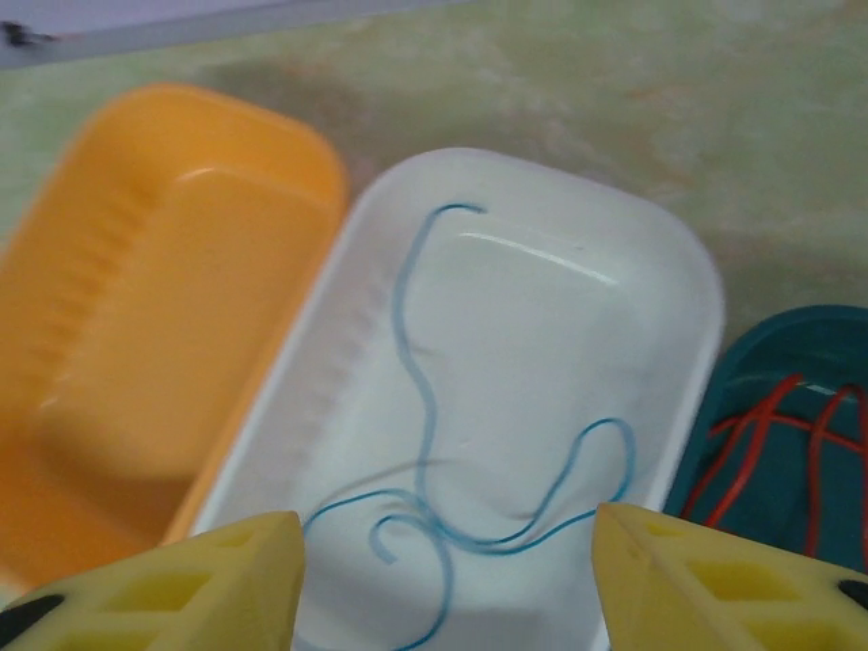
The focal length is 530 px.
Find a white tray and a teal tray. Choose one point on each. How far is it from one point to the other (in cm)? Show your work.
White tray: pixel (543, 178), depth ≈ 23.5 cm
Teal tray: pixel (760, 346), depth ≈ 20.2 cm
Difference across the image ≈ 10.7 cm
Depth difference = 23.5 - 20.2 = 3.3 cm
Distance = √(difference across the image² + depth difference²) = √(10.7² + 3.3²) = 11.2 cm
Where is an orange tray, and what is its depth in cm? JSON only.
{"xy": [164, 300], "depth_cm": 31.6}
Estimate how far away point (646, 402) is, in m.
0.236
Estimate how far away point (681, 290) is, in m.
0.225
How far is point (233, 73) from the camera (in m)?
0.355
